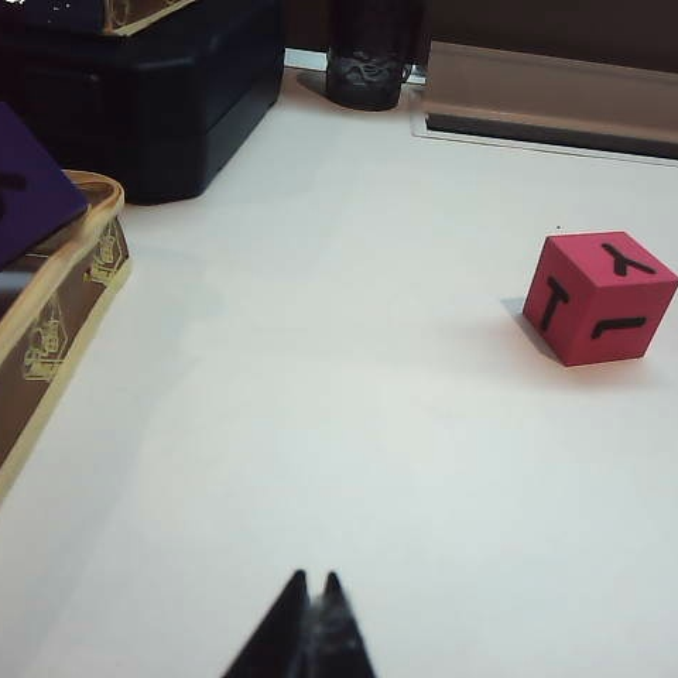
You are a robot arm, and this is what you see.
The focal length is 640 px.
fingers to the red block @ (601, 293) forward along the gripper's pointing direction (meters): 0.220
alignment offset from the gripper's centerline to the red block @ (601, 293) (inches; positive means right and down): +4.6, +2.0
